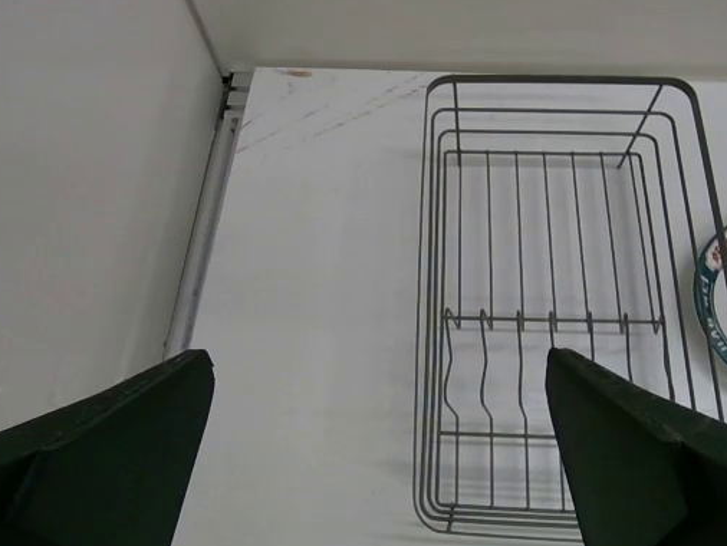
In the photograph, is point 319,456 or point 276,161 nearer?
point 319,456

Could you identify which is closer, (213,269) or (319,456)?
(319,456)

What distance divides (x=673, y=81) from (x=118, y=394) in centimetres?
56.3

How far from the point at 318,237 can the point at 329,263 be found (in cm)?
3.4

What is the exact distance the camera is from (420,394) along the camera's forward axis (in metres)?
0.525

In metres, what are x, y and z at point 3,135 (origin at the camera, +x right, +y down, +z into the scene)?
(-0.237, -0.090, 0.387)

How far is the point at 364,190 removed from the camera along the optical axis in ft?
2.053

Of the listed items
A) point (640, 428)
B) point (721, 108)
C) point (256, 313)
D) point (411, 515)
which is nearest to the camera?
point (640, 428)

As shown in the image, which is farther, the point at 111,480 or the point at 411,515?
the point at 411,515

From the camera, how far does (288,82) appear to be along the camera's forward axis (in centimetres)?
70.3

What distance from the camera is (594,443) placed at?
11.0 centimetres

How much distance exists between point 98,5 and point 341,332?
0.350 m

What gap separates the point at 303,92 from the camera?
27.33 inches

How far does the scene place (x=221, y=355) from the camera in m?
0.562

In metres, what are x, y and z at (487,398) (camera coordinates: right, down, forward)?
(0.116, 0.118, 0.515)

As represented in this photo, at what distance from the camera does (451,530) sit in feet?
1.549

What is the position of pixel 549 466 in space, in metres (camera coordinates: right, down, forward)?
(0.166, 0.172, 0.484)

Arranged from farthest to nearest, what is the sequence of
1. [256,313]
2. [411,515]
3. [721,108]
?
[721,108]
[256,313]
[411,515]

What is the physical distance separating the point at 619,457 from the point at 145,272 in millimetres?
548

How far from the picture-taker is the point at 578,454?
0.392ft

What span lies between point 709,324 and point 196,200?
568 millimetres

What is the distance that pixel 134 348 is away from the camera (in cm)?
55.8

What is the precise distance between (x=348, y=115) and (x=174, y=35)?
0.202 m
